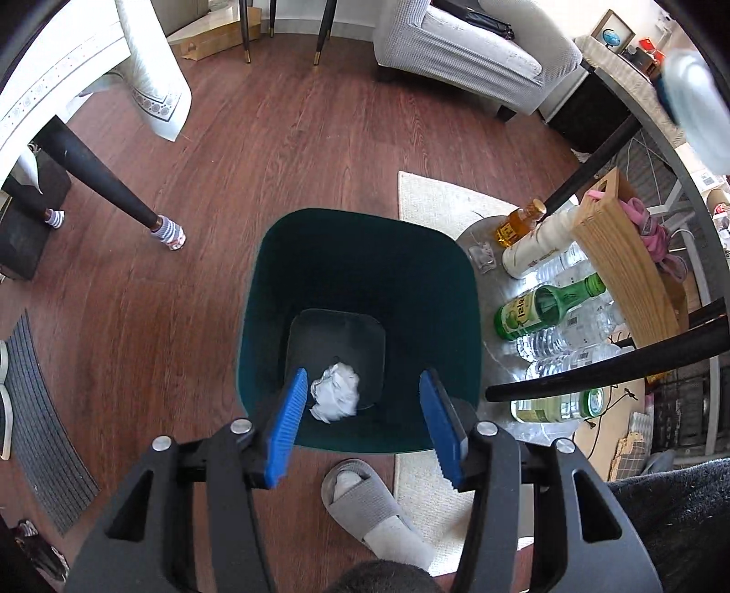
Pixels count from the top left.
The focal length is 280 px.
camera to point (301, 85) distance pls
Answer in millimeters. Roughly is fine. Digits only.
749

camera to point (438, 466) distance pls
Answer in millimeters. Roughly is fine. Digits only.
469

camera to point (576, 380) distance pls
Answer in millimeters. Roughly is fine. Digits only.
232

